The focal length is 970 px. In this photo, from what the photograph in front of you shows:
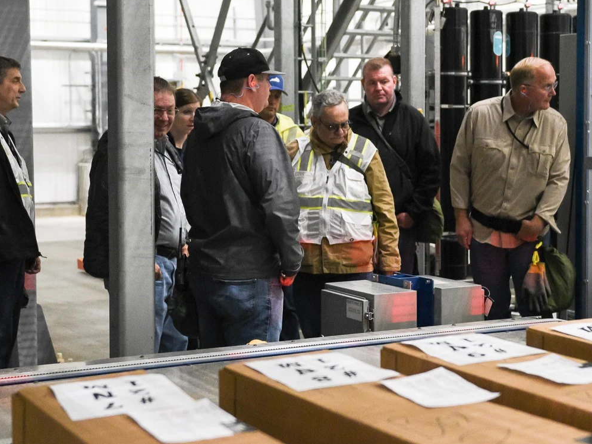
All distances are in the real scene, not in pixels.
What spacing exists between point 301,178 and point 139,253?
197 centimetres

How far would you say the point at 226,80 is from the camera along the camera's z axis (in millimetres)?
3909

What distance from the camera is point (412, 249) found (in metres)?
5.36

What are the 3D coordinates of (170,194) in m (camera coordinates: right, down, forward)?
(-0.61, -0.13, 4.73)

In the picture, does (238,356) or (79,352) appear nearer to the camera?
(238,356)

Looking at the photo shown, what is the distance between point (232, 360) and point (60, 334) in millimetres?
6211

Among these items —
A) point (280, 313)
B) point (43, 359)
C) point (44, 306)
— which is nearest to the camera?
point (280, 313)

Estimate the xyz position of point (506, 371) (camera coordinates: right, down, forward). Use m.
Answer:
(0.29, 0.21, 1.33)

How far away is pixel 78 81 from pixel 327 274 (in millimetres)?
17000

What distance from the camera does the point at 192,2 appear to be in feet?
68.4

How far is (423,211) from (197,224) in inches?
68.1

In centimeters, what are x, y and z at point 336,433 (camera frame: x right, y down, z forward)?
(5, 25, 113)

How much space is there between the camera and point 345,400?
119 centimetres

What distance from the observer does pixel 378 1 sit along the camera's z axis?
20.7 meters

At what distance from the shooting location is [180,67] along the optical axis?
66.2ft

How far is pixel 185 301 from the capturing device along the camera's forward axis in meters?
4.15

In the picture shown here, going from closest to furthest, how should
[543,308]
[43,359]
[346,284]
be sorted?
1. [346,284]
2. [543,308]
3. [43,359]

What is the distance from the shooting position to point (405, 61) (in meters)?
5.88

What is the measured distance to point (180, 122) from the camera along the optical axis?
5278 mm

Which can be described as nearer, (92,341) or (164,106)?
(164,106)

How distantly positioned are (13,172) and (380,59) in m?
1.99

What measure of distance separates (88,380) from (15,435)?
12cm
